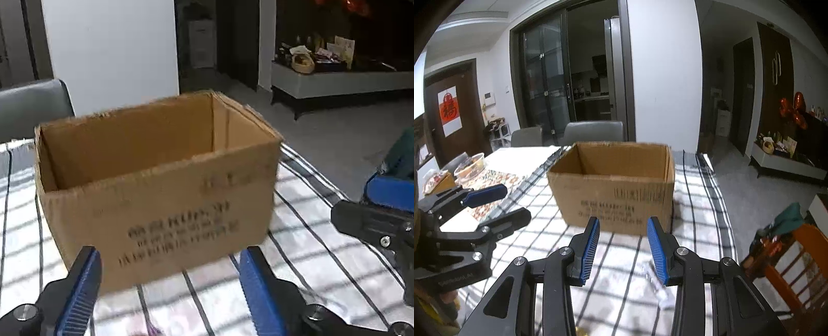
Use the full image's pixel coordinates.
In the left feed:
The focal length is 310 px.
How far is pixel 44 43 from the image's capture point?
116.1 centimetres

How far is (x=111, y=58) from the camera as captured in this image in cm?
132.1

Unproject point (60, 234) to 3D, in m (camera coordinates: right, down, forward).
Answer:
(-0.122, 0.056, 0.238)

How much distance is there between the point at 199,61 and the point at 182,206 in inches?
138.93

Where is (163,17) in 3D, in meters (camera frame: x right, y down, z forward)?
(-0.184, -0.695, 1.311)

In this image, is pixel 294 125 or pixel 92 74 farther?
pixel 294 125

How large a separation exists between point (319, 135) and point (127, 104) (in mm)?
1421

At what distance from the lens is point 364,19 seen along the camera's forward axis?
96.00 inches

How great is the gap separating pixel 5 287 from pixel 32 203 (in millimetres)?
168

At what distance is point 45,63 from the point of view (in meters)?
1.210

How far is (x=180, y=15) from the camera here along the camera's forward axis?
335.8cm

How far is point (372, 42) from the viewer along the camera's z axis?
101.39 inches

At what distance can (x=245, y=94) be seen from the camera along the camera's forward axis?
114.17 inches

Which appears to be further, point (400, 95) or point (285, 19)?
point (400, 95)

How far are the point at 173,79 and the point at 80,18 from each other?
0.543 m

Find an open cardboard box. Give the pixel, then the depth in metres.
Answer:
(164,204), 0.271 metres

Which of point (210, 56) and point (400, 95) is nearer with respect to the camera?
point (400, 95)

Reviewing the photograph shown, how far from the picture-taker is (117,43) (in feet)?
4.248
